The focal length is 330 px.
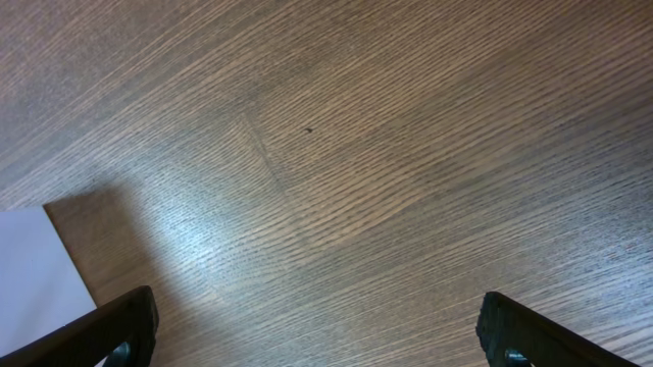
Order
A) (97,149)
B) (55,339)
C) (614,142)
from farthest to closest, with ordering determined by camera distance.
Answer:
(97,149) > (614,142) > (55,339)

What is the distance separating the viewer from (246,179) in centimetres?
21.1

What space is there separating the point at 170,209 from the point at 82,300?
9.4 centimetres

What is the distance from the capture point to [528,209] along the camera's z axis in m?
0.186

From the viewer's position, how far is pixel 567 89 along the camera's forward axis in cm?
17.7

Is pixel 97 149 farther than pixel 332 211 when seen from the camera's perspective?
Yes

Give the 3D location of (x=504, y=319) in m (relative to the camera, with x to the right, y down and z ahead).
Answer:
(0.047, 0.035, 0.084)

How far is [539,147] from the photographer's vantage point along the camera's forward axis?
0.182 m

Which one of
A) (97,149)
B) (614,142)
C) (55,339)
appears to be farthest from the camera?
(97,149)

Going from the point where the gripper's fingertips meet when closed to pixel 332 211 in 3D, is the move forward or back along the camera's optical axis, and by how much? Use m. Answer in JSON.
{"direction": "forward", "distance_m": 0.109}

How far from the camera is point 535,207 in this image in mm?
185

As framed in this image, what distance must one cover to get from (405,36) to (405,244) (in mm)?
121

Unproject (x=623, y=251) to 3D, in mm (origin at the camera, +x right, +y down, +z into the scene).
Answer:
(165, 38, 180)

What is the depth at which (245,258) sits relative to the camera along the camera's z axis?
216 millimetres

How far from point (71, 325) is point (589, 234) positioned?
230 millimetres

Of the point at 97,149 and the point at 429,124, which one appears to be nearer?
the point at 429,124

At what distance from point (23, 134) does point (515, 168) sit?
0.327 metres

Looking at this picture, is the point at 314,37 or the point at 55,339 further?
the point at 314,37

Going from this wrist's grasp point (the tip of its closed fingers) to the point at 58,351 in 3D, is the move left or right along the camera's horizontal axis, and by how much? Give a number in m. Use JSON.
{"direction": "left", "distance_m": 0.047}

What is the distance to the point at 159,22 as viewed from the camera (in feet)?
0.688

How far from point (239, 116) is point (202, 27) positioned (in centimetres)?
6.0

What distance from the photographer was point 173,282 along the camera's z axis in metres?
0.226

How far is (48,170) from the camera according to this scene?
0.768ft

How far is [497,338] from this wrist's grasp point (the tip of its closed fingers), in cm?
4.7

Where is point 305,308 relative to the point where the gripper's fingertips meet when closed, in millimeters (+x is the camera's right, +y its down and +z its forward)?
(-11, 47, 118)

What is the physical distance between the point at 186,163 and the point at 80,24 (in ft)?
0.388

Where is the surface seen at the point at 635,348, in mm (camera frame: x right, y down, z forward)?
(174, 93, 184)
